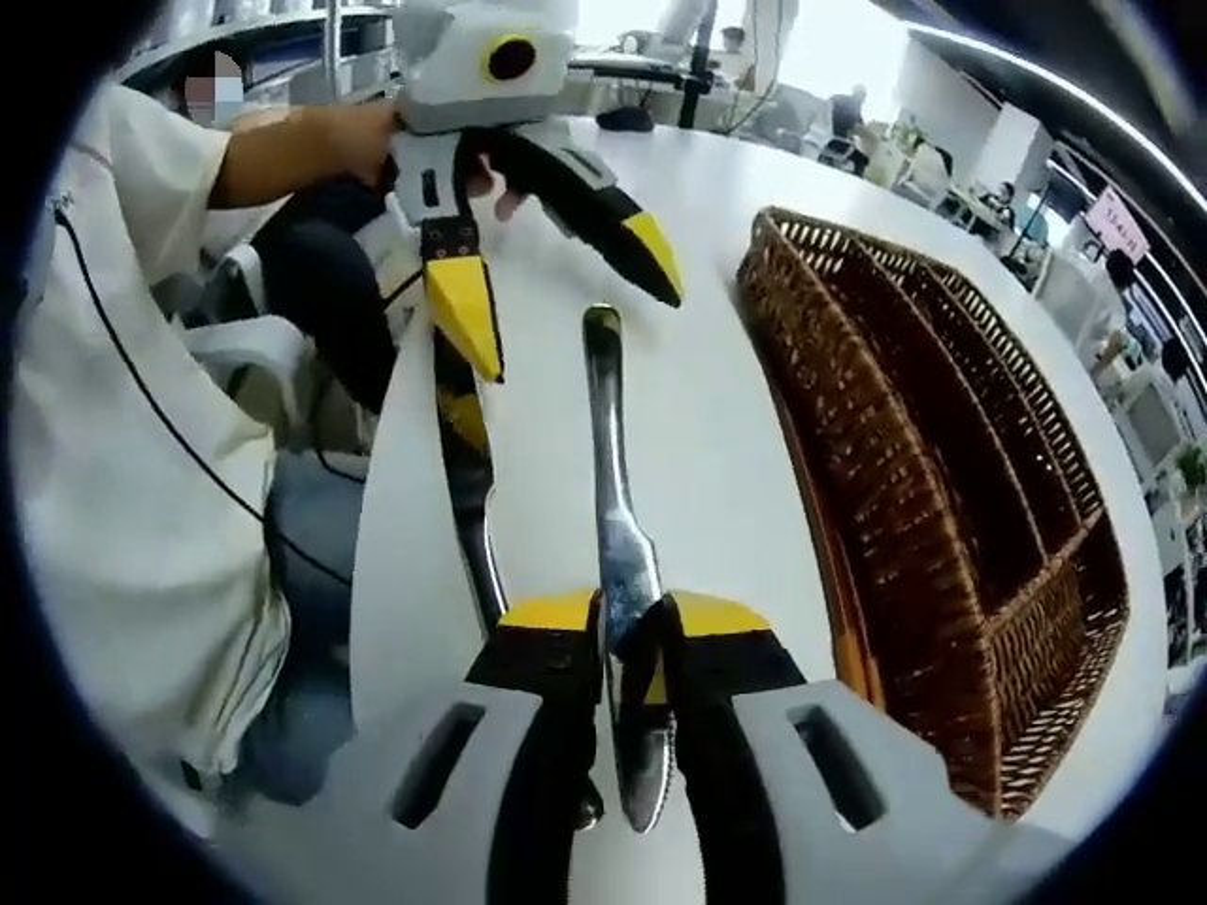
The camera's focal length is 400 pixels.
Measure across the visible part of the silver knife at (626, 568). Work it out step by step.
Physical size ≈ 2.0 cm
Endpoints: (599, 570), (658, 566)
Size in pixels = √((658 - 599)² + (570 - 566)²) = 59 px
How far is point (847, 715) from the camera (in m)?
0.044
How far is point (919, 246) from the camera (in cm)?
42.7
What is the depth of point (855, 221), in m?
0.400
